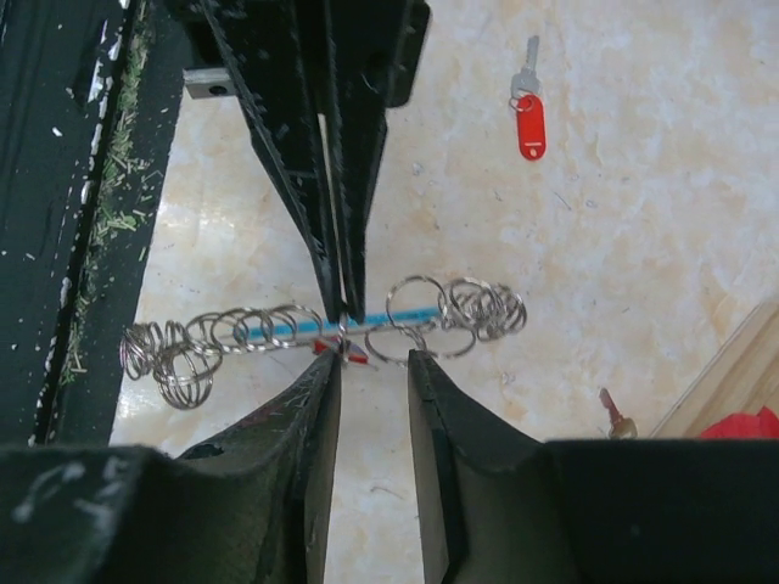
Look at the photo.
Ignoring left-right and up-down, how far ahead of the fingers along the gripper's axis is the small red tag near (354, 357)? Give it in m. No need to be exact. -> ~0.10 m
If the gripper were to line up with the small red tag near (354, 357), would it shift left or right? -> left
